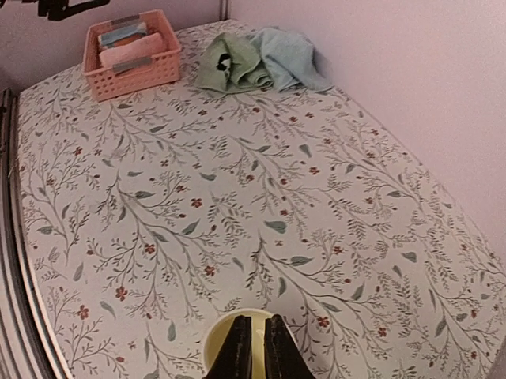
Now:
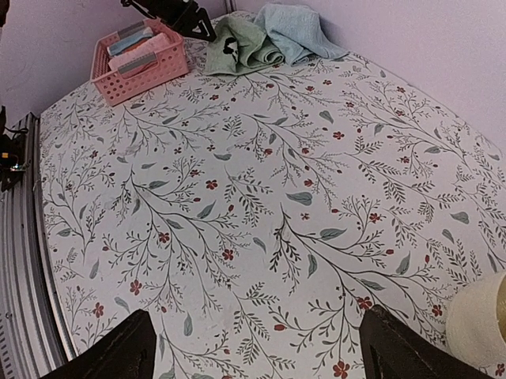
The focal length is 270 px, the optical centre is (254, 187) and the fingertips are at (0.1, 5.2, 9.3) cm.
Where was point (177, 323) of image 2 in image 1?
[162, 329]
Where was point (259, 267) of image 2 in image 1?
[237, 284]
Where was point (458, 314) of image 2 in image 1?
[399, 336]
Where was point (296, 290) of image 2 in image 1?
[267, 306]
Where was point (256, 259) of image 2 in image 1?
[234, 277]
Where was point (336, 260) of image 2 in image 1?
[302, 284]
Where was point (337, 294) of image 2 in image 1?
[302, 313]
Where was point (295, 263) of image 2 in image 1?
[268, 283]
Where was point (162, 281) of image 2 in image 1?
[147, 290]
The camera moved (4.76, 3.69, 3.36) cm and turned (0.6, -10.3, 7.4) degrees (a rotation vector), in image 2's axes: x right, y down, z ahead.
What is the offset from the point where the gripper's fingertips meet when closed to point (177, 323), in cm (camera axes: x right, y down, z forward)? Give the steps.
In image 1: (162, 329)
Lens distortion: large, but it has little effect on this depth
Corrected for the turn = (162, 329) rotated by (-0.6, 10.3, -7.4) degrees = (231, 335)
Shift in x = 231 - 177 = 54 px
Pixels from centre = 231 - 254 = -23 px
Depth = (focal length × move right - pixels from centre × move ahead) / shift = (270 × 4.76 - (-23) × 3.36) / 54 = (1285.2 - (-77.28)) / 54 = 1362.48 / 54 = 25.2 cm
Right of the camera ≈ -8.0 cm
Down from the camera ≈ 14.3 cm
From the fingertips = (right, down, depth) - fingertips = (-8.0, 14.3, 25.2) - (0.1, 5.2, 9.3) = (-8.1, 9.1, 15.9) cm
Would closing now pinch that exact spot? no
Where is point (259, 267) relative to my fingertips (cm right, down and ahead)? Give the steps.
In image 1: (237, 284)
Lens distortion: small
Corrected for the turn = (237, 284) rotated by (-0.6, 10.3, -7.4) degrees = (299, 286)
Shift in x = 299 - 259 = 40 px
Pixels from centre = 299 - 254 = 45 px
Depth = (focal length × move right - pixels from centre × move ahead) / shift = (270 × 4.76 - 45 × 3.36) / 40 = (1285.2 - 151.2) / 40 = 1134 / 40 = 28.4 cm
Right of the camera ≈ 0.6 cm
Down from the camera ≈ 8.7 cm
From the fingertips = (right, down, depth) - fingertips = (0.6, 8.7, 28.4) - (0.1, 5.2, 9.3) = (0.5, 3.5, 19.1) cm
Would closing now pinch that exact spot? no
